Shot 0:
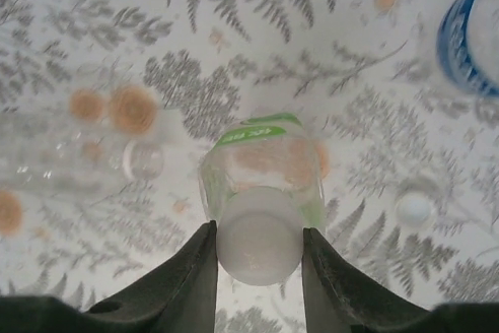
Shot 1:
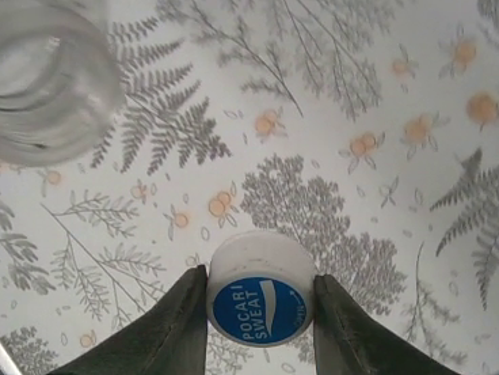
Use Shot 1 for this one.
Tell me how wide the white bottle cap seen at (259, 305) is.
0.03m.

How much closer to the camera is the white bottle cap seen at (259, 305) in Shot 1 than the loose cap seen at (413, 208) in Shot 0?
0.17m.

